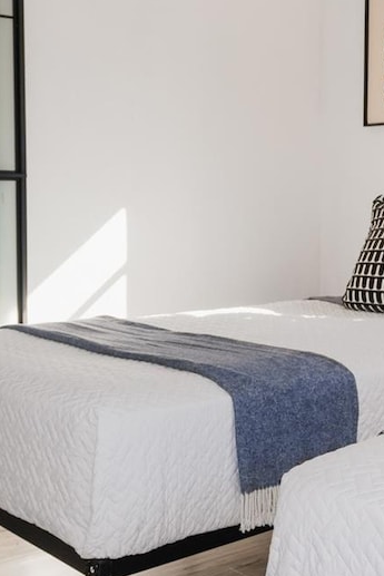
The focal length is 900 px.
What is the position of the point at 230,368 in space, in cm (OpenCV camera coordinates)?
(9, 19, 213)

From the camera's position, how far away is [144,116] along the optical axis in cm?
371

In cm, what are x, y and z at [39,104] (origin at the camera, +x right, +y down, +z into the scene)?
(-58, -70, 338)

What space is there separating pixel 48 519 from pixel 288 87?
2.83 m

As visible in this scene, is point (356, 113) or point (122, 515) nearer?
point (122, 515)

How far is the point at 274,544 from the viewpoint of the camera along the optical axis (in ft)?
4.68

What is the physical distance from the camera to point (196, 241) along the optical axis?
395cm

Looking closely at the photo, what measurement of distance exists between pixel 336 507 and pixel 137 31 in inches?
108

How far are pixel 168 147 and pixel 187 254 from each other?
470mm

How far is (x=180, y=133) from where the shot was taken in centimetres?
384

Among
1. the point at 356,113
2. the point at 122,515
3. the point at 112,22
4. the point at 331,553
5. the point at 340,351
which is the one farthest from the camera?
the point at 356,113

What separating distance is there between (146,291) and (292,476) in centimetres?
240

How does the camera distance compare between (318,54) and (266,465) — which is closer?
(266,465)

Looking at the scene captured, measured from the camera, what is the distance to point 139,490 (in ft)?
5.93

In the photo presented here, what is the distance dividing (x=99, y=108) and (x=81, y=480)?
2090 millimetres

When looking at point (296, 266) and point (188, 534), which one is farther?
point (296, 266)

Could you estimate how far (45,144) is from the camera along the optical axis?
11.2 ft

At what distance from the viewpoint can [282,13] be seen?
4.15 metres

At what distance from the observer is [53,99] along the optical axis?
3423 millimetres

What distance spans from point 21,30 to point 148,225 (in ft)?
3.16

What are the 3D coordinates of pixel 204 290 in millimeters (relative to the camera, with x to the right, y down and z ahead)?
(54, 9, 4007)

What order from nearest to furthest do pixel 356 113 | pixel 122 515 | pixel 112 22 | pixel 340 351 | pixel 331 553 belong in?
pixel 331 553
pixel 122 515
pixel 340 351
pixel 112 22
pixel 356 113

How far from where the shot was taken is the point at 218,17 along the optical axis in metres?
3.91
